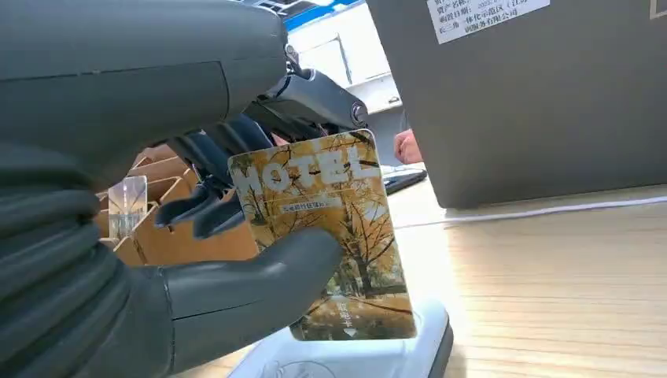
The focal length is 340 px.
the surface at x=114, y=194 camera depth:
23.2 centimeters
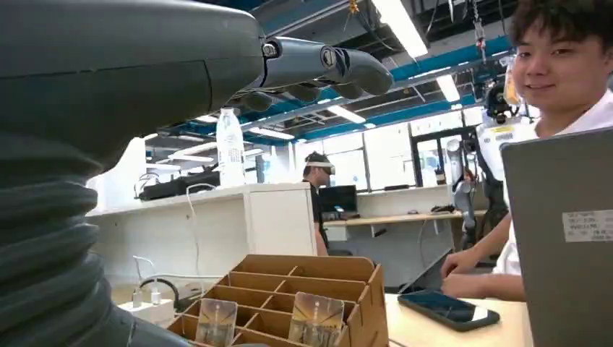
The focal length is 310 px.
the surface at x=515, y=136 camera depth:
160.9 centimeters
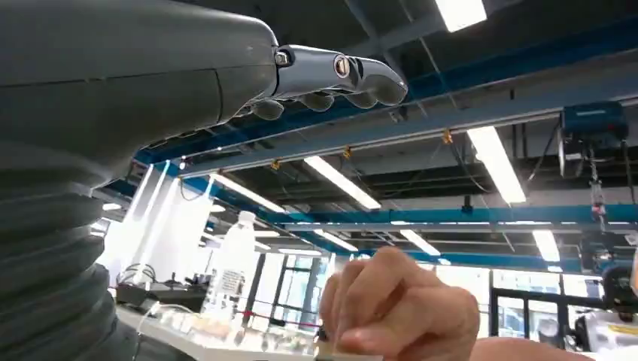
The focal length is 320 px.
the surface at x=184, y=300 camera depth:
62.4 centimeters
